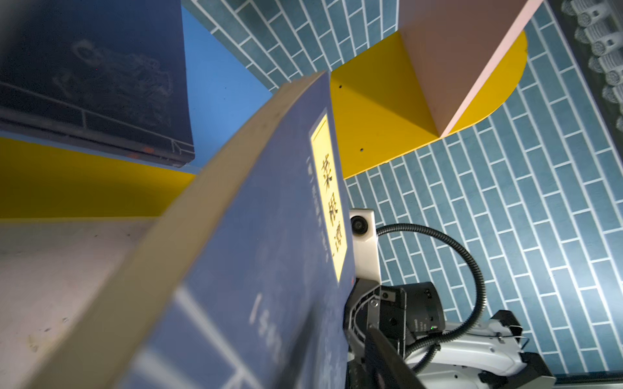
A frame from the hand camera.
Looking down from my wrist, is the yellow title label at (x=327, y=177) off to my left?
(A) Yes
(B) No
B
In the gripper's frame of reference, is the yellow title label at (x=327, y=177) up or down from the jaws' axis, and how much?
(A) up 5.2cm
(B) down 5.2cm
A
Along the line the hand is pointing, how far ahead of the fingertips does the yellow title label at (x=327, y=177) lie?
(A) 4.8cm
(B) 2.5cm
A
